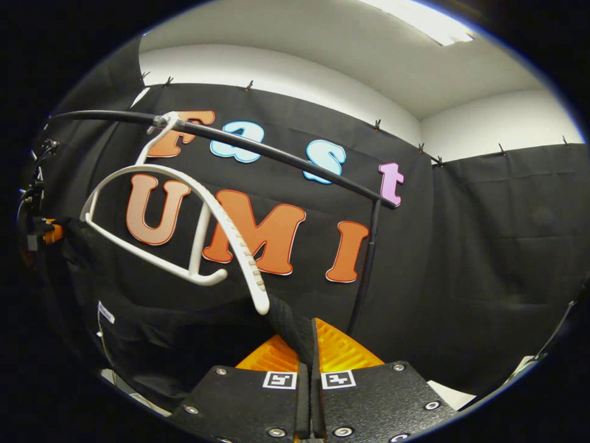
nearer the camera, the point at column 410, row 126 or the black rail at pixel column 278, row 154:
the black rail at pixel column 278, row 154
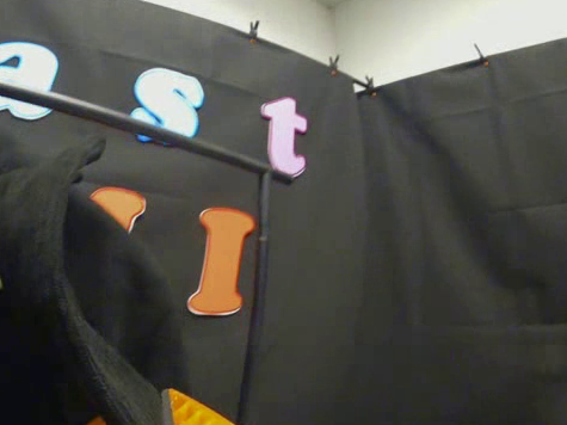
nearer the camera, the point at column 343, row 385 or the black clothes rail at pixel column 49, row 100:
the black clothes rail at pixel column 49, row 100
